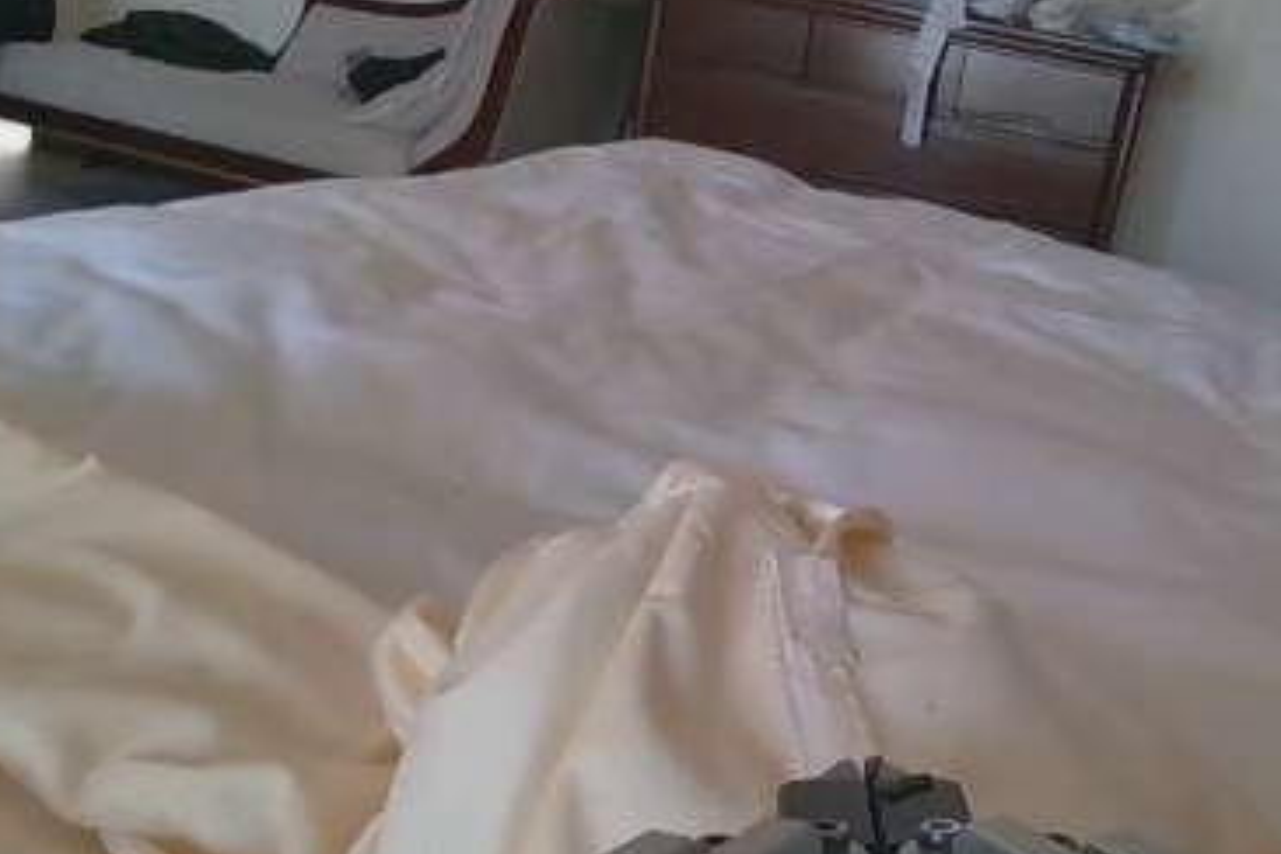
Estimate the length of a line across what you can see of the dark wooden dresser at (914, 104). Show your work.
Actual size ≈ 114.0 cm
Edges: (650, 45), (1131, 153)
Size in the image = √((1131 - 650)² + (153 - 45)²) = 493 px
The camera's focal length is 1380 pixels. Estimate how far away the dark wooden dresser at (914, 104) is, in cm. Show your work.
Depth = focal length × actual size / size in the image = 1380 × 114.0 / 493 = 319.1 cm
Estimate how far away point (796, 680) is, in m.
0.272
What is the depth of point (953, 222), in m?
1.602
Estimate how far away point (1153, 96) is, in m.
3.393
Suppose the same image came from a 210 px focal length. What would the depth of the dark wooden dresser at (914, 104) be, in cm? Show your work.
Depth = focal length × actual size / size in the image = 210 × 114.0 / 493 = 48.6 cm
